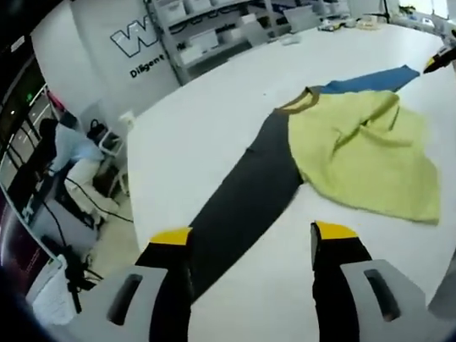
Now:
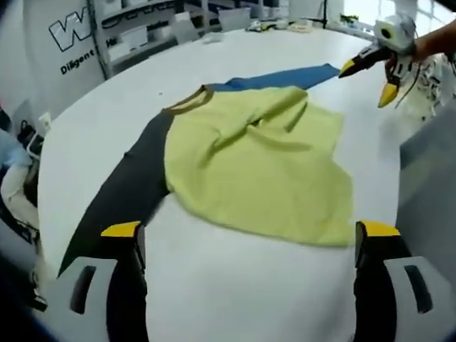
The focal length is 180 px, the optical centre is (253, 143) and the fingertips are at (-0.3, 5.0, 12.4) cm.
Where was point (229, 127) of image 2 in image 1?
[346, 127]
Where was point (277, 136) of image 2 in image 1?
[383, 135]
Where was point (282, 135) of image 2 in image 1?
[386, 133]
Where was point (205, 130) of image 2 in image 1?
[326, 129]
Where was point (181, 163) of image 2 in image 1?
[315, 157]
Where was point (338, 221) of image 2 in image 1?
[432, 204]
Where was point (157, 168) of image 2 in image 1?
[288, 162]
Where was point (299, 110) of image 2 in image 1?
[396, 111]
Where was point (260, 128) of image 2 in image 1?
[370, 127]
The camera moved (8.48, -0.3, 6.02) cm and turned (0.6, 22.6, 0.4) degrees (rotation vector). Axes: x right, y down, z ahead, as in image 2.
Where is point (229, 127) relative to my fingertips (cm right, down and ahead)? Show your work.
Same point in image 1: (346, 127)
Lens distortion: too large to triangulate
Depth ≈ 29.9 cm
Right of the camera = (x − centre x) × depth / focal length = (229 − 253) × 29.9 / 180 = -4.0 cm
Down from the camera = (y − centre y) × depth / focal length = (127 − 143) × 29.9 / 180 = -2.7 cm
Offset = (right, down, depth) − fingertips = (-4.0, -2.7, 29.9) − (-0.3, 5.0, 12.4) = (-3.7, -7.7, 17.5) cm
Between the fingers? no
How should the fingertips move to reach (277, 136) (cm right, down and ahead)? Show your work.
Same point in image 1: (383, 135)
Lens distortion: too large to triangulate
Depth ≈ 28.8 cm
Right of the camera ≈ 4.0 cm
Down from the camera ≈ -1.1 cm
Offset = (right, down, depth) − fingertips = (4.0, -1.1, 28.8) − (-0.3, 5.0, 12.4) = (4.3, -6.1, 16.4) cm
Between the fingers? no
